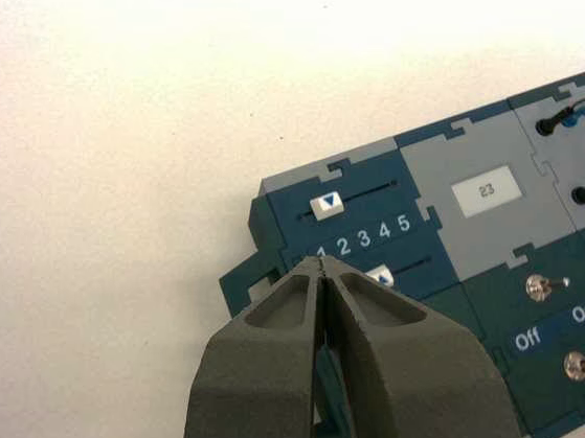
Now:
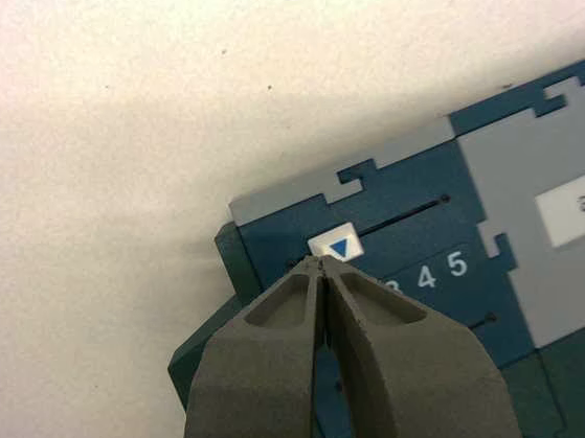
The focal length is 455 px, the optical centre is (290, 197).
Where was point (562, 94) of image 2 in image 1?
[462, 127]
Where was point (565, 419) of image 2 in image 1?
[484, 331]
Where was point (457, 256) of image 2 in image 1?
[403, 218]
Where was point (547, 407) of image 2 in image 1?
[471, 321]
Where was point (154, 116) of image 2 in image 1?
[203, 153]
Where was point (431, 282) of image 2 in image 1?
[388, 233]
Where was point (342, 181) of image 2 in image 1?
[330, 170]
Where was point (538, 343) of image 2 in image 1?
[460, 278]
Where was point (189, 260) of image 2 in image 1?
[222, 251]
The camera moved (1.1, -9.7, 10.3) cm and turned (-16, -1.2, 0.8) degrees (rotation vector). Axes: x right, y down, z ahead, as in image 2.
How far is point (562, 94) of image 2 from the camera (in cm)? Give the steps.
Same point in image 1: (462, 127)
Lens distortion: small
With the camera's turn undone = (462, 127) rotated by (16, 1.2, -0.8) degrees = (487, -17)
Disparity in y = -17 − 94 = -111 px
Pixels from centre = -17 − 197 = -214 px
Depth = (focal length × move down − pixels from centre × move ahead) ÷ disparity = (455 × (-9.7) − (-214) × 10.3) ÷ (-111) = (-4413.5 − (-2204.2)) ÷ (-111) = -2209.3 ÷ (-111) = 19.9 cm
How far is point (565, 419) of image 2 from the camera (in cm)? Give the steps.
Same point in image 1: (484, 331)
Lens distortion: small
With the camera's turn undone = (484, 331) rotated by (16, 1.2, -0.8) degrees = (488, 198)
Disparity in y = 198 − 419 = -221 px
Pixels from centre = 198 − 197 = 1 px
Depth = (focal length × move down − pixels from centre × move ahead) ÷ disparity = (455 × (-9.7) − 1 × 10.3) ÷ (-221) = (-4413.5 − 10.3) ÷ (-221) = -4423.8 ÷ (-221) = 20.0 cm
